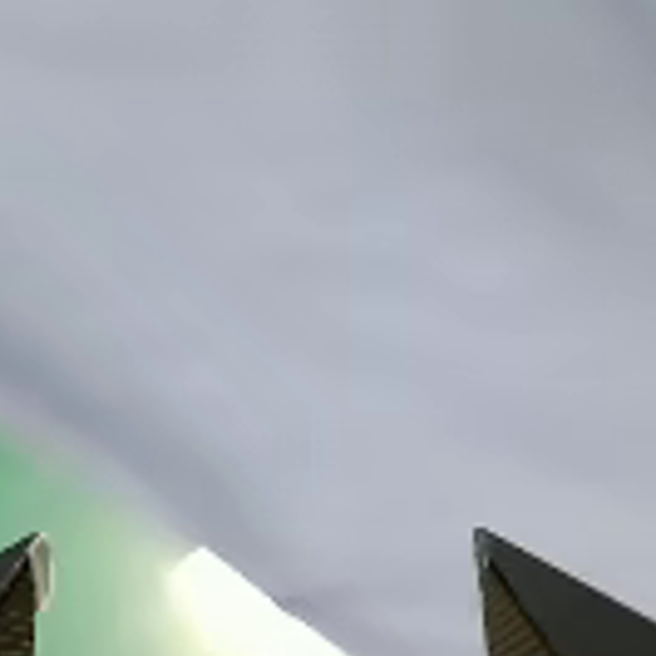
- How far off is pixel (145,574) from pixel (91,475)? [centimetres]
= 3.6
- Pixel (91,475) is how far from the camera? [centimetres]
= 35.8
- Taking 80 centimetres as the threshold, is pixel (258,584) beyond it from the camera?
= Nope
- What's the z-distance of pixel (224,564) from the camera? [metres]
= 0.350
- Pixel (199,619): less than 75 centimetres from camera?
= Yep
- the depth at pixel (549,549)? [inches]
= 13.2
